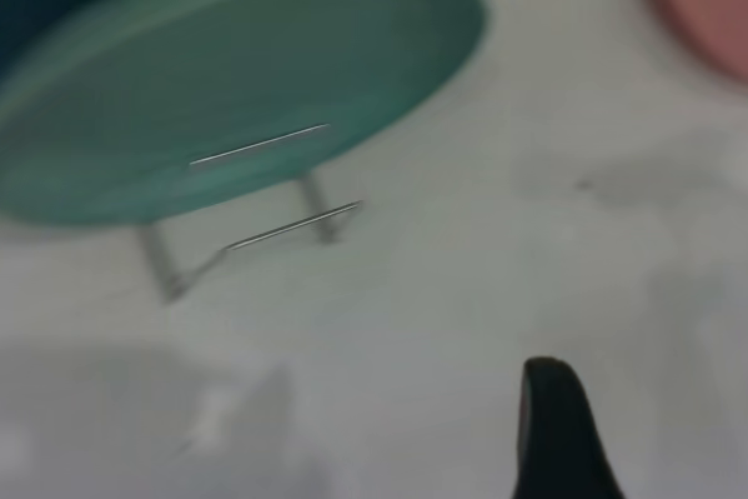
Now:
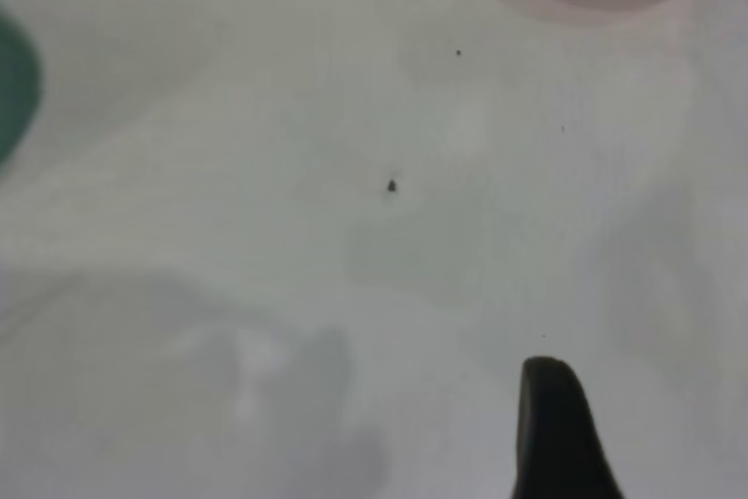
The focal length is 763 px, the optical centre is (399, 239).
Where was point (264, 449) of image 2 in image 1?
[486, 335]
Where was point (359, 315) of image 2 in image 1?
[554, 266]
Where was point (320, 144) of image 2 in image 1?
[543, 154]
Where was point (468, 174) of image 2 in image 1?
[637, 191]
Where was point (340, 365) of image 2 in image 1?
[539, 295]
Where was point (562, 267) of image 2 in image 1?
[695, 266]
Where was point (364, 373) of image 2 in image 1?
[553, 304]
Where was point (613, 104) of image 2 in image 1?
[744, 163]
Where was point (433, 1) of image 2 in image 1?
[627, 76]
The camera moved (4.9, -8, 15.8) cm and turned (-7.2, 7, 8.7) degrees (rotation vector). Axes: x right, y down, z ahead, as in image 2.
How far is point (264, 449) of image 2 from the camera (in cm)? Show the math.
In image 1: (486, 335)
Lens distortion: small
Without the rotation = (486, 335) rotated by (7.2, -7, -8.7) degrees = (398, 232)
Shift in y = 232 - 449 = -217 px
Pixels from centre = 232 - 239 = -7 px
Depth = (focal length × move down - pixels from centre × move ahead) / shift = (763 × (-8) - (-7) × 15.8) / (-217) = (-6104 - (-110.6)) / (-217) = -5993.4 / (-217) = 27.6 cm
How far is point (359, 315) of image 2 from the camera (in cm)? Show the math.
In image 1: (554, 266)
Lens distortion: small
Without the rotation = (554, 266) rotated by (7.2, -7, -8.7) degrees = (455, 154)
Shift in y = 154 - 315 = -161 px
Pixels from centre = 154 - 239 = -85 px
Depth = (focal length × move down - pixels from centre × move ahead) / shift = (763 × (-8) - (-85) × 15.8) / (-161) = (-6104 - (-1343)) / (-161) = -4761 / (-161) = 29.6 cm
